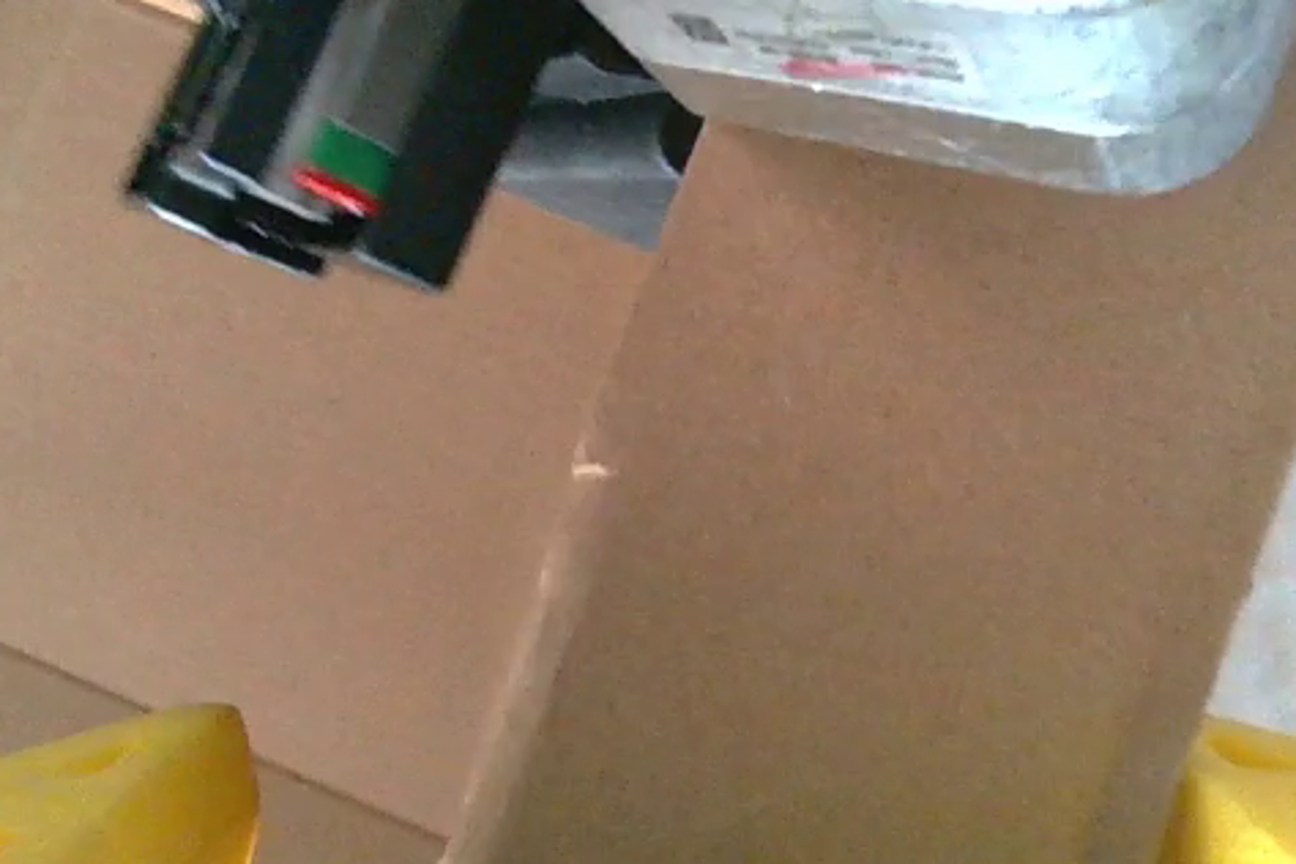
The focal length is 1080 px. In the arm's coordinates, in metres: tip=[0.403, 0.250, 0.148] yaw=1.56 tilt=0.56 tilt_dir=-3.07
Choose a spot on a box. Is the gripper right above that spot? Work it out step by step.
Box: pixel (835, 526)
Where the gripper would land: (669, 759)
Offset right in the picture: about 0.012 m
Offset up in the picture: about 0.020 m
Picture right, in the arm's axes = (cos(yaw), sin(yaw)) = (cos(1.56), sin(1.56)) = (0.011, 1.000)
Picture up, in the arm's axes = (-sin(yaw), cos(yaw)) = (-1.000, 0.011)
Move = offset right * picture right + offset up * picture up = 0.012 * (0.011, 1.000) + 0.020 * (-1.000, 0.011) = (-0.020, 0.012) m
New position = tip + move = (0.403, 0.250) + (-0.020, 0.012) = (0.383, 0.262) m
Length of the move = sqrt((-0.020)^2 + 0.012^2) = 0.023 m
Lined up (within 0.02 m)? 0.023 >= 0.02, so no
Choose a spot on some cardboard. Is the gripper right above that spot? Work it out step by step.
Cardboard: pixel (939, 452)
Where the gripper would land: (669, 759)
Offset right in the picture: about 0.020 m
Offset up in the picture: about 0.025 m
Picture right, in the arm's axes = (cos(yaw), sin(yaw)) = (cos(1.56), sin(1.56)) = (0.011, 1.000)
Picture up, in the arm's axes = (-sin(yaw), cos(yaw)) = (-1.000, 0.011)
Move = offset right * picture right + offset up * picture up = 0.020 * (0.011, 1.000) + 0.025 * (-1.000, 0.011) = (-0.025, 0.020) m
New position = tip + move = (0.403, 0.250) + (-0.025, 0.020) = (0.378, 0.270) m
Length of the move = sqrt((-0.025)^2 + 0.020^2) = 0.032 m
Lined up (within 0.02 m)? 0.032 >= 0.02, so no
